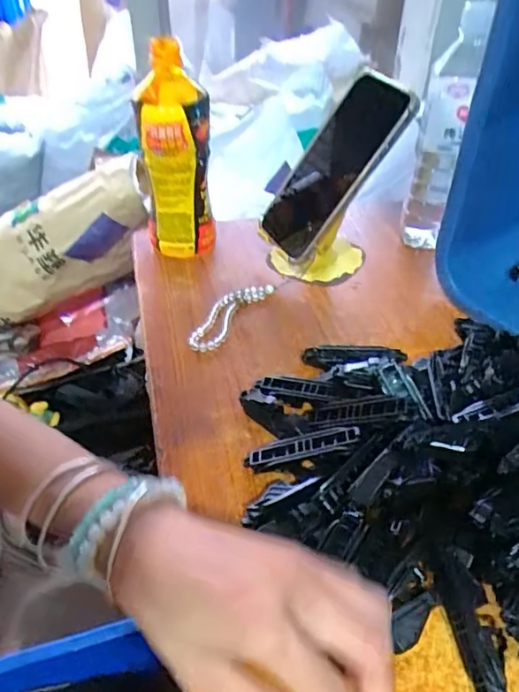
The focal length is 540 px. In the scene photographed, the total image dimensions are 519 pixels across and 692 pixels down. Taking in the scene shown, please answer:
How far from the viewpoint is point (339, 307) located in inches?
20.20

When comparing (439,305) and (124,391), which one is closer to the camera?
(439,305)

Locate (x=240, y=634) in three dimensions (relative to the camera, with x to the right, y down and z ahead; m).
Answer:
(-0.007, 0.110, 0.198)

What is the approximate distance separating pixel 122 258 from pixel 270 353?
19.32 inches

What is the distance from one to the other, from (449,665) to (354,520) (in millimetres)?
86

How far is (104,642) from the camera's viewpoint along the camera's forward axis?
0.55 m

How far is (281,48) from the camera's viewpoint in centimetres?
161.2

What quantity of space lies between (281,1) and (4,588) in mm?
2000

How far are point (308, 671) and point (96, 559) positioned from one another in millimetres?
104

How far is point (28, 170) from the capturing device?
1.20 meters

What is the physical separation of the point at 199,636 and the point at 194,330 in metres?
0.30

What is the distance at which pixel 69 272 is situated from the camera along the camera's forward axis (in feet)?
2.70

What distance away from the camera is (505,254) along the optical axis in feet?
1.67

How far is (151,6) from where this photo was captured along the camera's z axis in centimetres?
107.1

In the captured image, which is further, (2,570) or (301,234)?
(2,570)

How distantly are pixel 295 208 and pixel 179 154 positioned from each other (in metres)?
0.18

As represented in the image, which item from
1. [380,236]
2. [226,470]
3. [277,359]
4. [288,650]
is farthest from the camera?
[380,236]

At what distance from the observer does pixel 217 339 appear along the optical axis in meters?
0.46

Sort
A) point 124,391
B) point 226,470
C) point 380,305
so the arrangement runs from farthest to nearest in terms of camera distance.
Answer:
point 124,391, point 380,305, point 226,470

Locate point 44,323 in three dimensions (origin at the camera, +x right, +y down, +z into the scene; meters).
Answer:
(-0.406, -0.043, 1.003)

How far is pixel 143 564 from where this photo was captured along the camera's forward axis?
8.77 inches

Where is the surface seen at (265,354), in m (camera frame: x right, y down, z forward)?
(0.005, 0.008, 0.460)
